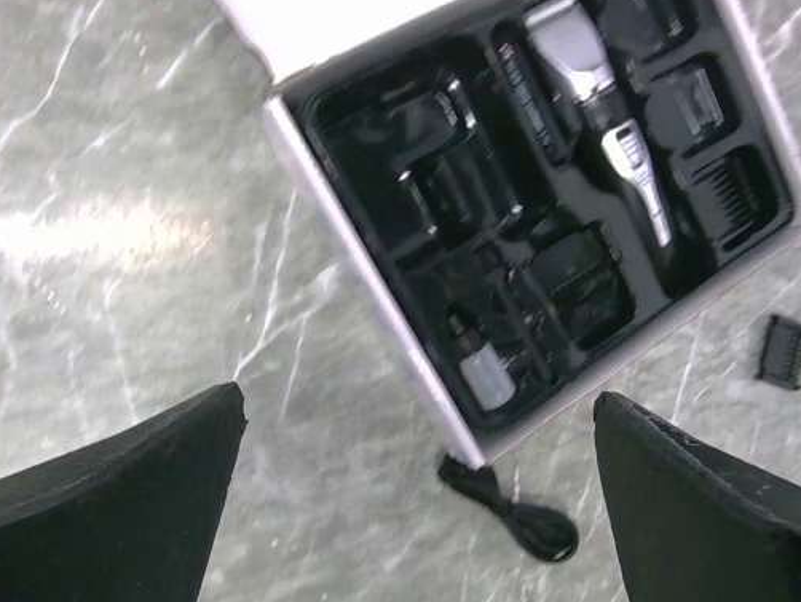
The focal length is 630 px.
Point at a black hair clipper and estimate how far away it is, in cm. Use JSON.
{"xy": [565, 40], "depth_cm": 34.8}
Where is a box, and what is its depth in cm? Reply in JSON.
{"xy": [441, 123], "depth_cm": 34.7}
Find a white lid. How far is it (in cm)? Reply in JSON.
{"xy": [303, 0], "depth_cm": 28.1}
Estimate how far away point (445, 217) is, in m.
0.335
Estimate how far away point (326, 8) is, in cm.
28.6
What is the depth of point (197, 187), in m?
0.328
